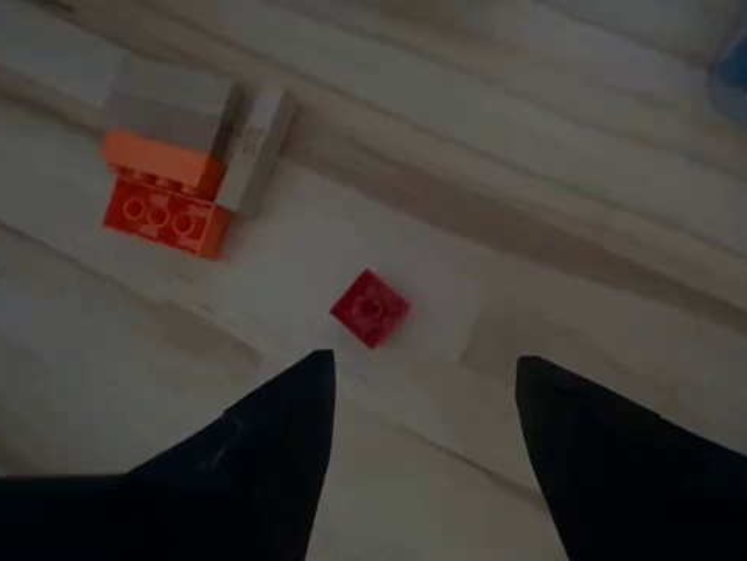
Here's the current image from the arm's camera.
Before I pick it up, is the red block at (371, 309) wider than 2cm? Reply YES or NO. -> YES.
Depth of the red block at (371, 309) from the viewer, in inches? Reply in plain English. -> From where the picture was taken, the red block at (371, 309) is about 11in away.
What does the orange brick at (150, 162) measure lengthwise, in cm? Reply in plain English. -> At full length, the orange brick at (150, 162) measures close to 7cm.
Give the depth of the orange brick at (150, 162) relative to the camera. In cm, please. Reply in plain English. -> In camera coordinates, the orange brick at (150, 162) has a depth of 28cm.
